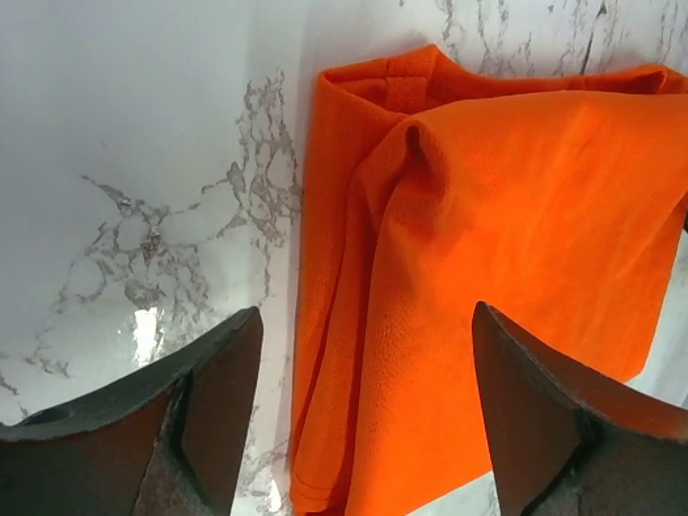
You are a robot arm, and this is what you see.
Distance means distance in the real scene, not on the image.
range the point at (17,249) to the point at (138,259):
3cm
nearer item, the point at (254,157) vs the point at (528,350):
the point at (528,350)
direct distance the point at (68,294)–the point at (578,494):
12cm
true distance the point at (528,350) to the point at (249,207):
9cm
the point at (17,249) z-depth:
12cm
farther object (the point at (578,494) | the point at (138,259)):
the point at (138,259)
